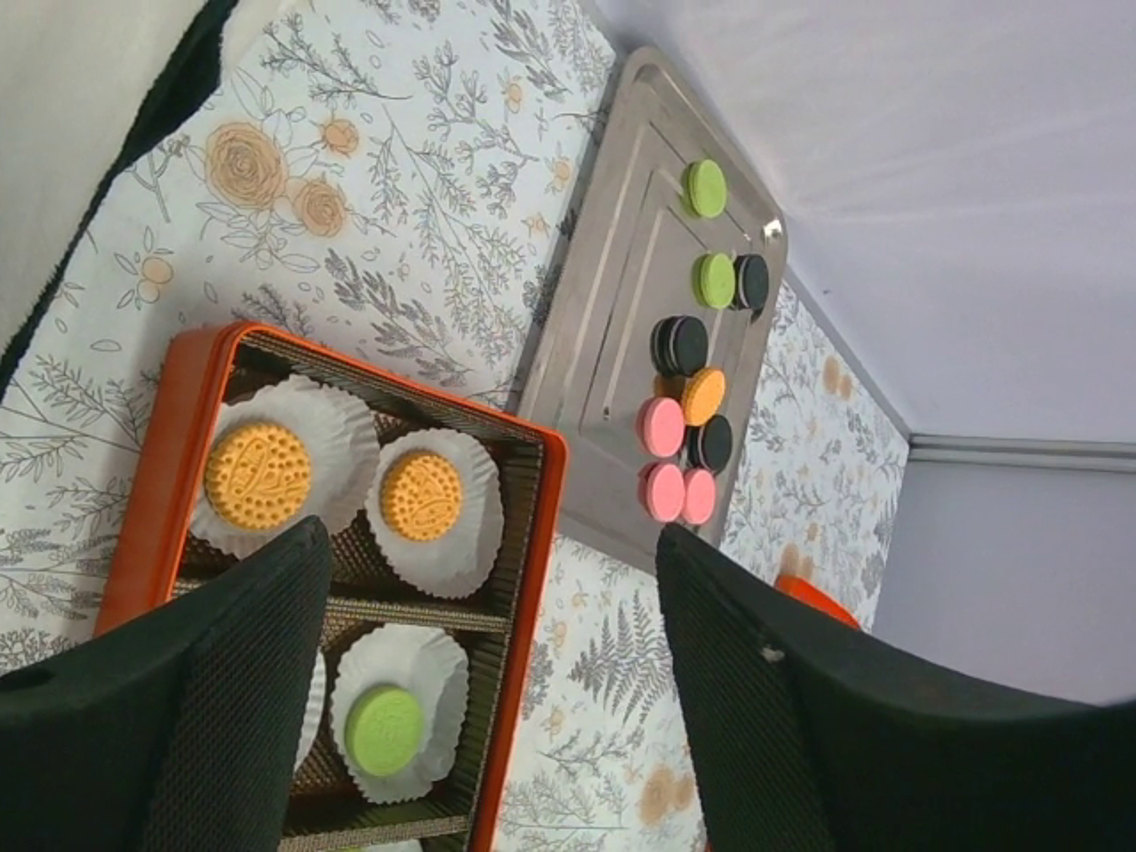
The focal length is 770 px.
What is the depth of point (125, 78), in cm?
14.1
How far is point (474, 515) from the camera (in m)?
0.438
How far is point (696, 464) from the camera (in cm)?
60.7
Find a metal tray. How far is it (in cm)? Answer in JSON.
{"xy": [641, 240], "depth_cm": 55.5}
